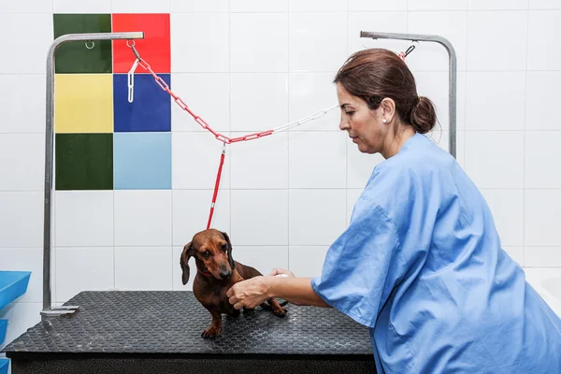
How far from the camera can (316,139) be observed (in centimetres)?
231

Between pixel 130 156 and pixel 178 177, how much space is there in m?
0.22

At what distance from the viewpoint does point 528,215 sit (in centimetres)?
232

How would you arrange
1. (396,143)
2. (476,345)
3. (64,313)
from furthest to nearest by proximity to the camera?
(64,313) > (396,143) > (476,345)

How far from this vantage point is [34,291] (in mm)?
2373

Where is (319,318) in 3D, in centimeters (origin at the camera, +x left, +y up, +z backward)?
(-14, -46, -186)

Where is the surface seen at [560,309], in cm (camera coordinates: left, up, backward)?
(-98, -43, -186)

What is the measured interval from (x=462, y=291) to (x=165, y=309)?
3.91 feet

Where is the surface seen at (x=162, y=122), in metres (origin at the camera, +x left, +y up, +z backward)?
(0.51, 0.28, -2.30)

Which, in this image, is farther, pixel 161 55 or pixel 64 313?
pixel 161 55

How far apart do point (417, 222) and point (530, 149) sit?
1423 mm

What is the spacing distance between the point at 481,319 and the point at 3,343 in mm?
2142

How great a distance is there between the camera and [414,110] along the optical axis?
1297mm

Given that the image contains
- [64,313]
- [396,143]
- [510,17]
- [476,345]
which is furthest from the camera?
[510,17]

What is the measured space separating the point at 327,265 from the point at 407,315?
20cm

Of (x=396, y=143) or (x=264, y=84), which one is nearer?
(x=396, y=143)

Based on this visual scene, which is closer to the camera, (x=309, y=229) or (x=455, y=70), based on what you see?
(x=455, y=70)

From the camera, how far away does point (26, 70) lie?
2295 mm

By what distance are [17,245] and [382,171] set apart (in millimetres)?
1836

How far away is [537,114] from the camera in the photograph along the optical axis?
2.29 metres

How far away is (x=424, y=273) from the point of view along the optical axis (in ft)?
3.77

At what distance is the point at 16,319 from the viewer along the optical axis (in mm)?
2387

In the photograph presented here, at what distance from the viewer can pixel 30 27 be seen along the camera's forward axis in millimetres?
2281
